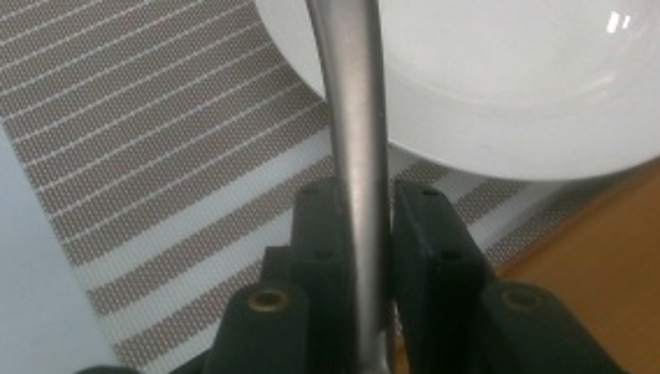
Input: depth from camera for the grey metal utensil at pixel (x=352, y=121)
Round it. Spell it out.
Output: ten centimetres
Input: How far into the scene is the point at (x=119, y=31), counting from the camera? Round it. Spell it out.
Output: twenty-three centimetres
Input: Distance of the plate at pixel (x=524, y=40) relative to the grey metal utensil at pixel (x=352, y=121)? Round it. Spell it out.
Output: seventeen centimetres
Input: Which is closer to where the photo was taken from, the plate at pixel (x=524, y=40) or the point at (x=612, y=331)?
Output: the point at (x=612, y=331)
